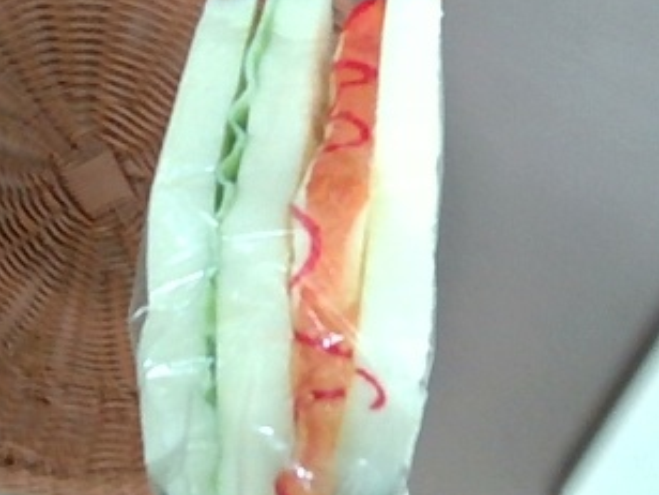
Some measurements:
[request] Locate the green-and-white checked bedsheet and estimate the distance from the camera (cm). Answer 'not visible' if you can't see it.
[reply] not visible
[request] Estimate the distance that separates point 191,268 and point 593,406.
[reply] roughly 34.3 centimetres
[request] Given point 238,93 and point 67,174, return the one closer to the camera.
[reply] point 238,93
